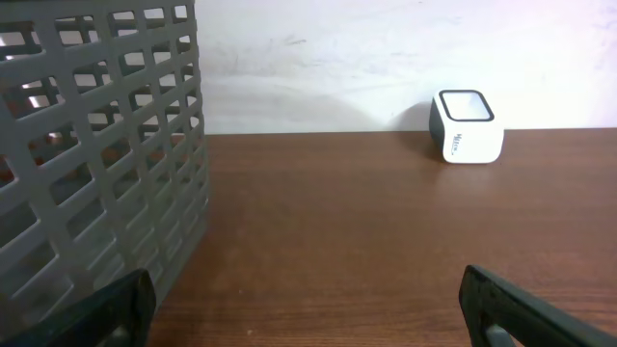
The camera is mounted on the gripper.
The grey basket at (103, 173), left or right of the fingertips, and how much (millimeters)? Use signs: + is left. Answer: 120
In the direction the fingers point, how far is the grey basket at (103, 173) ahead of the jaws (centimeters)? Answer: 9.3
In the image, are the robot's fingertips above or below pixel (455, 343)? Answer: above
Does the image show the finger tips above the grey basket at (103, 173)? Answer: no
